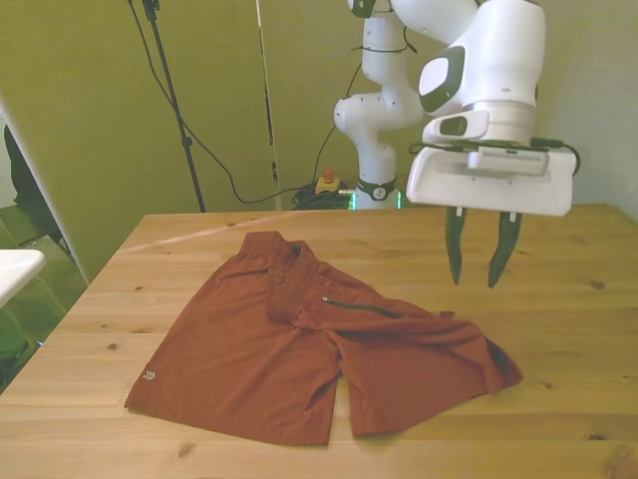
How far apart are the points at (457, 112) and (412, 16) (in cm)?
22.8
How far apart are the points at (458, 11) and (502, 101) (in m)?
0.273
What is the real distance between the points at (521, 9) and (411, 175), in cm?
21.8
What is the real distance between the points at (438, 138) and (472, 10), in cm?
31.0
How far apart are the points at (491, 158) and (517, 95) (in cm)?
7.4
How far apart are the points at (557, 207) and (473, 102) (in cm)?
16.4
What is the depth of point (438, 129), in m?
0.469
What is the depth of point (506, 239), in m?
0.490
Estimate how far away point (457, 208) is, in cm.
49.4
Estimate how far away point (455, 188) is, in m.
0.485
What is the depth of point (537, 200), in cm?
47.6
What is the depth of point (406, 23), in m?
0.678
